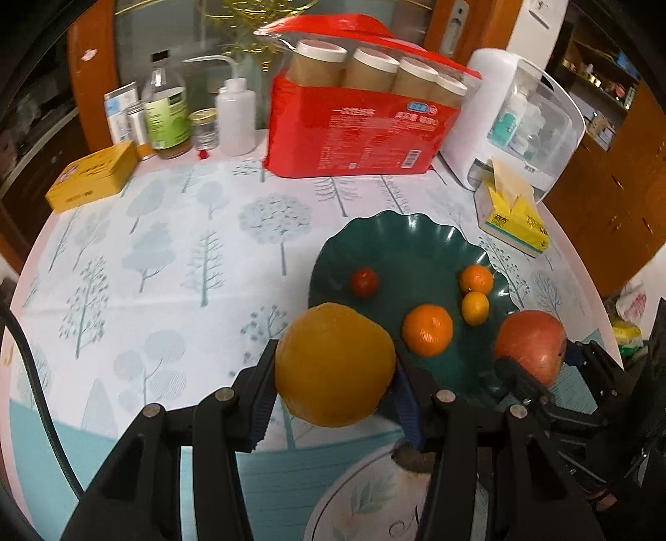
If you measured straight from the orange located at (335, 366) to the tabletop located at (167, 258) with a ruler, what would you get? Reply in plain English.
The straight-line distance between the orange located at (335, 366) and the tabletop located at (167, 258) is 10 inches.
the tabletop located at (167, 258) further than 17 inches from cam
no
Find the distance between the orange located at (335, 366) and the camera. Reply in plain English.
The camera is separated from the orange located at (335, 366) by 3 inches.
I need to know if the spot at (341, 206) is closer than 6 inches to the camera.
no
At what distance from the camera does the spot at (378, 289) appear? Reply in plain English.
The depth at the spot at (378, 289) is 10 inches.
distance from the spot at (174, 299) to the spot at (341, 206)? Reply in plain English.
The spot at (341, 206) lies at a distance from the spot at (174, 299) of about 9 inches.
